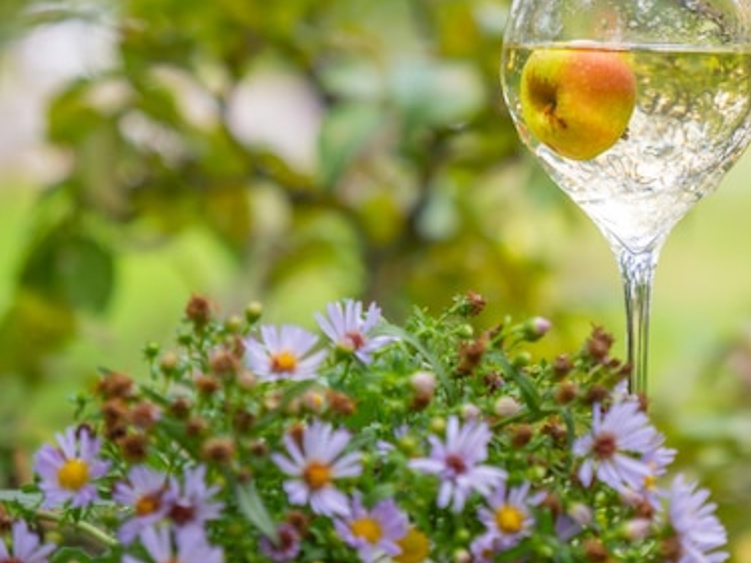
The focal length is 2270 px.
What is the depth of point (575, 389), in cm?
74.8
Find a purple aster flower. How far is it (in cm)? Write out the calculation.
Position in the image: (621, 447)
Endpoints: (617, 391), (635, 493)
Span in pixels = sqrt((635 - 617)**2 + (493 - 391)**2) = 104 px
Physical span ~ 3.4 cm
Depth = focal length * physical span / span in pixels = 2270 * 3.4 / 104 = 74.2 cm
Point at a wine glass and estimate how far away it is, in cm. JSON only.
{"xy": [637, 87], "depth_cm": 83.5}
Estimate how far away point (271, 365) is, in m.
0.741
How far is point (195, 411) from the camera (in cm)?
72.1
